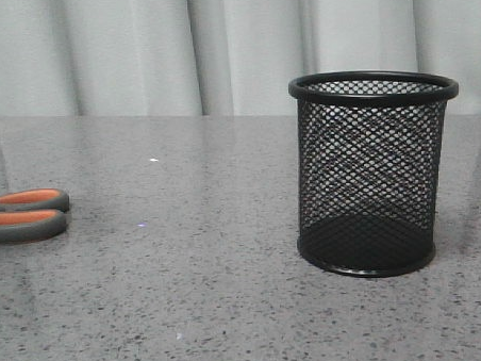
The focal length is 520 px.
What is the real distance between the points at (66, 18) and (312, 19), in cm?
31.2
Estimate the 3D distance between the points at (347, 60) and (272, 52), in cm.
9.2
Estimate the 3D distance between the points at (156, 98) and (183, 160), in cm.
8.3
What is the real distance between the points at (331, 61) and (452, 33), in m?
0.16
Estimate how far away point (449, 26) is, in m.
0.67
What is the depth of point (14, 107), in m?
0.66
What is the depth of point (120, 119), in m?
0.71
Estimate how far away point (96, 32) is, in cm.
67.7
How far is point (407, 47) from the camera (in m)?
0.64
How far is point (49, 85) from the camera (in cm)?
65.3
